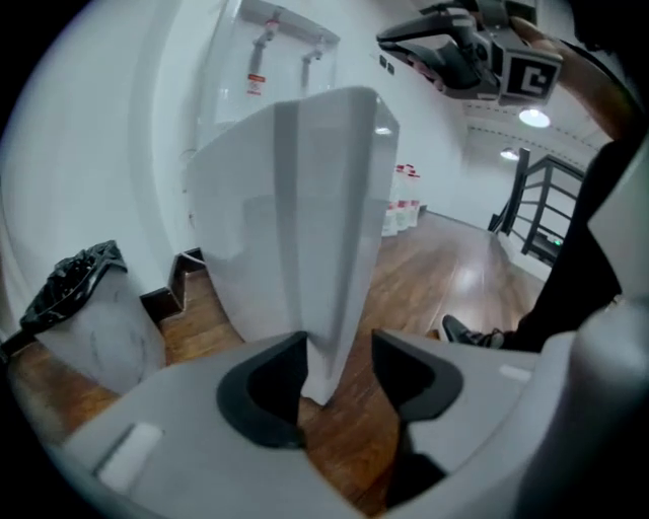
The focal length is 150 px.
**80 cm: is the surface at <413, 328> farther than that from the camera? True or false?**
false

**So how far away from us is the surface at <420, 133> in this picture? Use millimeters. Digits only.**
1242

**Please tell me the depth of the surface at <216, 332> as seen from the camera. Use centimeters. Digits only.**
32.4

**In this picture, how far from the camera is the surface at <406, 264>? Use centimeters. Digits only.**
69.6

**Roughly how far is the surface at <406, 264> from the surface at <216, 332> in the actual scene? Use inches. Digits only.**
30.9

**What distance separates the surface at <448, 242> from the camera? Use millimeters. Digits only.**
1018

